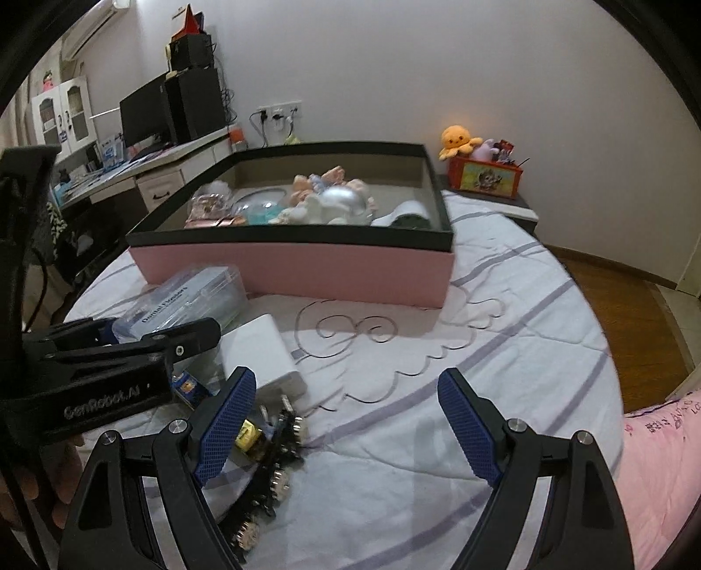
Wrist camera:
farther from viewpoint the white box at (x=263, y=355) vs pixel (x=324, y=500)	The white box at (x=263, y=355).
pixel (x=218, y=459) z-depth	7 cm.
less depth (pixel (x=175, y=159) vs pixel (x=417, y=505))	Pixel (x=417, y=505).
